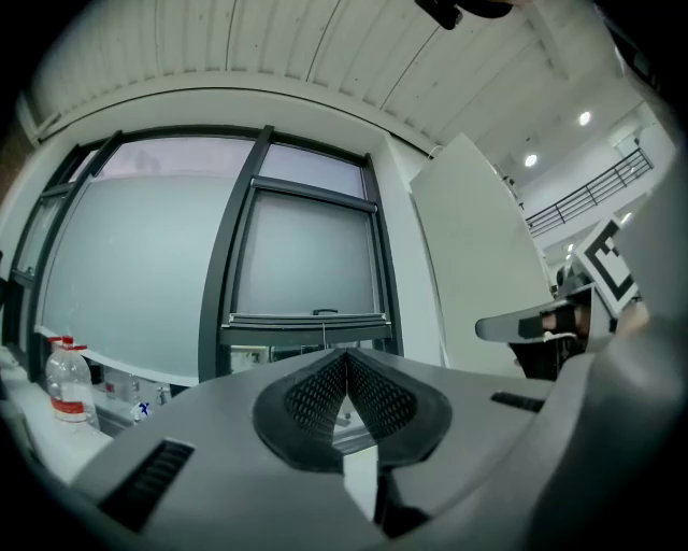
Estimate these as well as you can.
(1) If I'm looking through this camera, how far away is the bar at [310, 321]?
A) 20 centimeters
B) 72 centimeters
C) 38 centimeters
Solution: B) 72 centimeters
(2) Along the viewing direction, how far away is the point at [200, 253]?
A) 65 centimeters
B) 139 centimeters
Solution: A) 65 centimeters
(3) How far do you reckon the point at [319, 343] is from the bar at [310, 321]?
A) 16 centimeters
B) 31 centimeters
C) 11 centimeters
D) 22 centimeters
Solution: C) 11 centimeters
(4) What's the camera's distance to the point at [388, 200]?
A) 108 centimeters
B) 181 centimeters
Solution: A) 108 centimeters
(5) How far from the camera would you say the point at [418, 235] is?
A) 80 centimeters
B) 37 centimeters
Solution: A) 80 centimeters
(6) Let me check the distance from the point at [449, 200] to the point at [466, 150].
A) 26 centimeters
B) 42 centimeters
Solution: A) 26 centimeters
